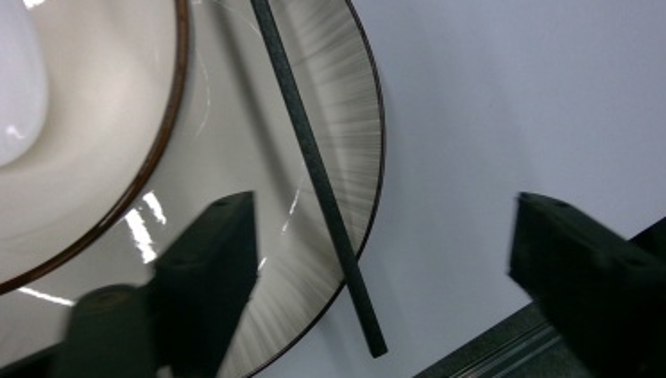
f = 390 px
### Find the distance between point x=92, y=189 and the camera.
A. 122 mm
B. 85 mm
A.

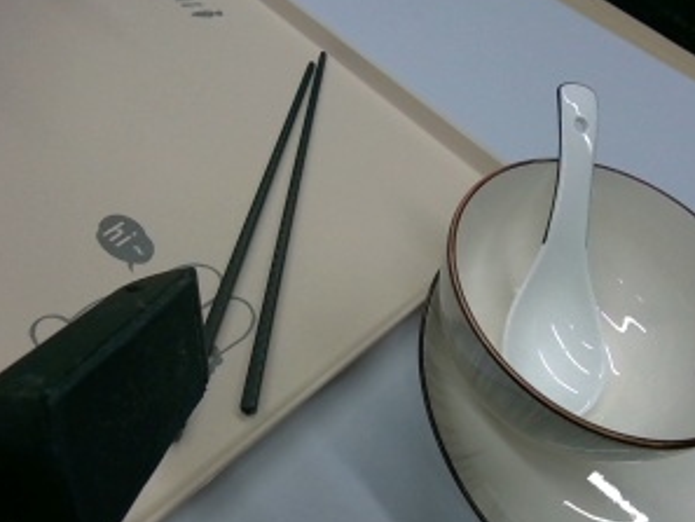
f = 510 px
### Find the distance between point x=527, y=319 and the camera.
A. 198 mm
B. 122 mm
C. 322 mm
A.

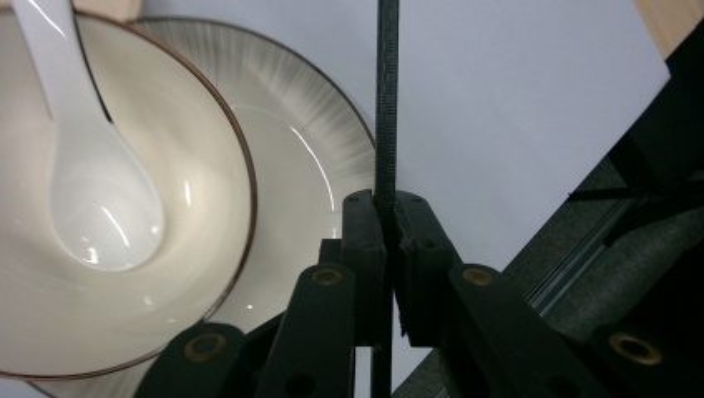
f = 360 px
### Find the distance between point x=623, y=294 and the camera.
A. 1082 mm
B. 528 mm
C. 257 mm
A.

